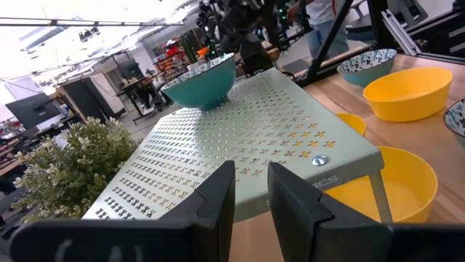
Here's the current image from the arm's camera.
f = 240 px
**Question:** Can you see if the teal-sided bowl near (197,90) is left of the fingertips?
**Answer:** Yes.

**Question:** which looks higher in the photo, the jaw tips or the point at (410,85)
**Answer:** The point at (410,85) is higher in the photo.

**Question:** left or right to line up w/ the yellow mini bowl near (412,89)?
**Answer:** From what I can see, right.

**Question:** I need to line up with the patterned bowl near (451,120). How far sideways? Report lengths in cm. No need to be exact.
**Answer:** About 25cm right.

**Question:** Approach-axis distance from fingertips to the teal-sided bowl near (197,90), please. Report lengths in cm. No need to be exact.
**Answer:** About 22cm along the axis.

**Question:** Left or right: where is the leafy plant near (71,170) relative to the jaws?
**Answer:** It's left for the leafy plant near (71,170).

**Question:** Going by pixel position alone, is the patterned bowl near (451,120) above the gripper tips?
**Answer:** Yes.

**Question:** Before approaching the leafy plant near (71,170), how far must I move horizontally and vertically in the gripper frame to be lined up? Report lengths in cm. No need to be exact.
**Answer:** Go 23cm left and 10cm down.

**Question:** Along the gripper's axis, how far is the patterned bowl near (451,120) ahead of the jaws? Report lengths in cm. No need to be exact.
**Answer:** It's 17cm.

